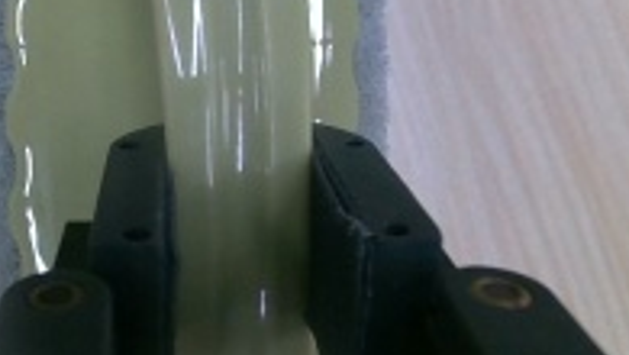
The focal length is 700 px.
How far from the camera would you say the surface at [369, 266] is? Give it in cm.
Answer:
Approximately 7.9cm.
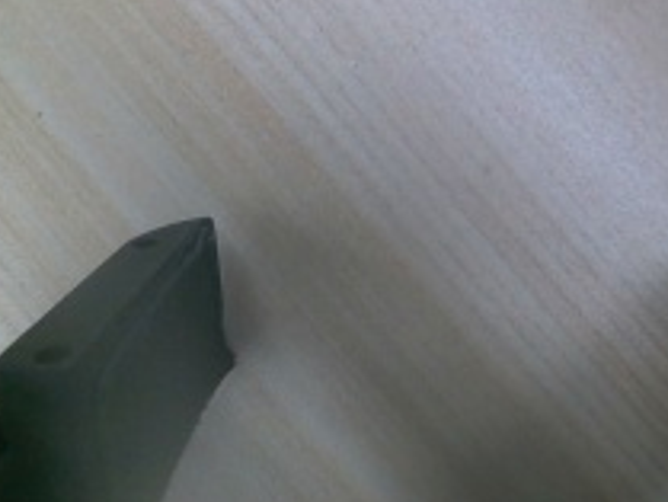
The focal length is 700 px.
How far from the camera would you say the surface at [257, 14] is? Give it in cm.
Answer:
Approximately 10.6cm.
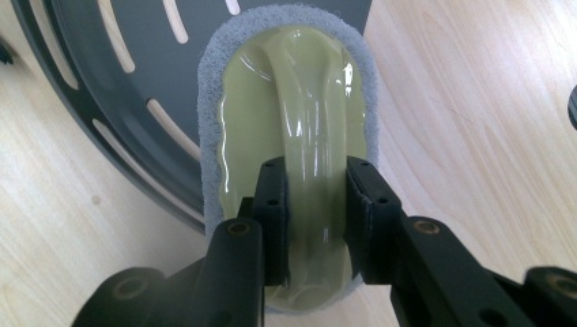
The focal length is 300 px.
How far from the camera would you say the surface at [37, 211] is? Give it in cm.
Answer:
Approximately 19.8cm.
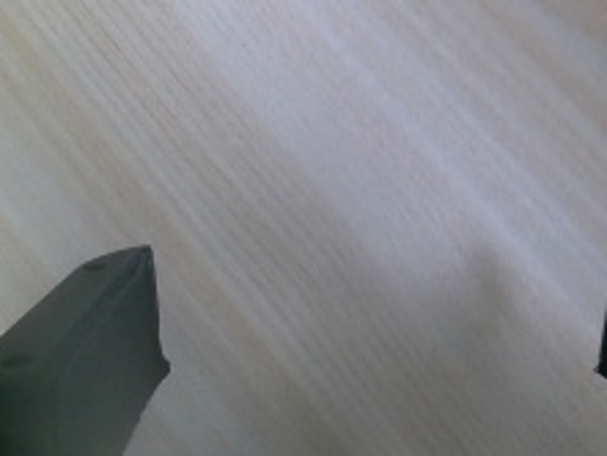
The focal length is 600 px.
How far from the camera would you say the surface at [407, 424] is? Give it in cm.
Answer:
Approximately 13.2cm.
